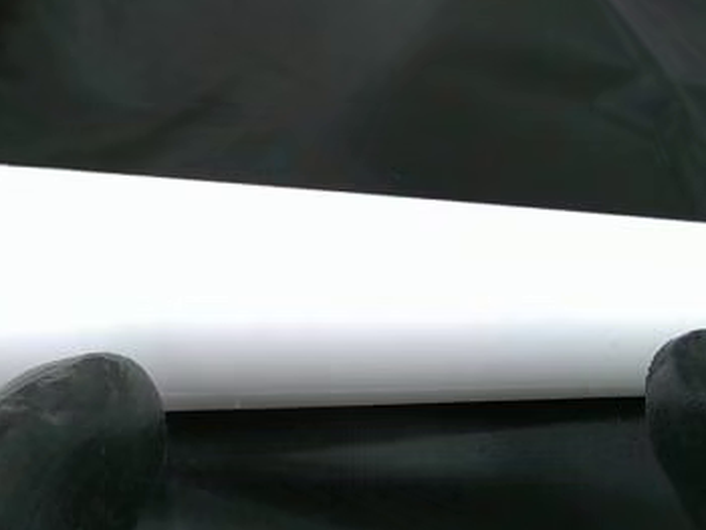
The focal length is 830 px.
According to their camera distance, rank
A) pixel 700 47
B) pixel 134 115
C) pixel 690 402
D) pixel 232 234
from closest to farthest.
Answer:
pixel 690 402, pixel 232 234, pixel 134 115, pixel 700 47

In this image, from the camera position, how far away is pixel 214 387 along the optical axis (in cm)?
12.2

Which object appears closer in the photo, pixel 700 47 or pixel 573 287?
pixel 573 287

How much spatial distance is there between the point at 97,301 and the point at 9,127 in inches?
3.70

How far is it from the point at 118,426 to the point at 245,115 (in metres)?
0.13

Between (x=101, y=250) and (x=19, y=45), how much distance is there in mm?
124

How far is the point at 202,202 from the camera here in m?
0.12

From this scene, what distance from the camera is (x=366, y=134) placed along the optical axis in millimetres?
206

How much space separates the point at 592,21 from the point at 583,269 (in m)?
0.18

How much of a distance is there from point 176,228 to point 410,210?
0.04 m

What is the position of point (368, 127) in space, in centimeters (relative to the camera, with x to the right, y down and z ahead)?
(0.4, -3.4, 20.8)

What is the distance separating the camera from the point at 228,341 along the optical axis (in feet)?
0.39

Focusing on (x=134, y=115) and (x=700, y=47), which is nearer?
(x=134, y=115)

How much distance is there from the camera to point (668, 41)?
28.7 cm

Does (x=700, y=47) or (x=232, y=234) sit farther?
(x=700, y=47)

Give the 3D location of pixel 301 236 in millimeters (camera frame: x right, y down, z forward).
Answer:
(-8, -4, 123)

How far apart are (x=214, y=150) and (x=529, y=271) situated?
9.1 centimetres

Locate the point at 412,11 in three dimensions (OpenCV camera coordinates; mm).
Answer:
(19, -81, 266)

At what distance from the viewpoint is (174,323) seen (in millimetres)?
115

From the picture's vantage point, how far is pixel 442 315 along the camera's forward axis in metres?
0.12

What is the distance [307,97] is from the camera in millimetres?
215

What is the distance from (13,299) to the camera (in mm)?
108

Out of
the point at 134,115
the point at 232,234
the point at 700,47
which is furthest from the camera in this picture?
the point at 700,47
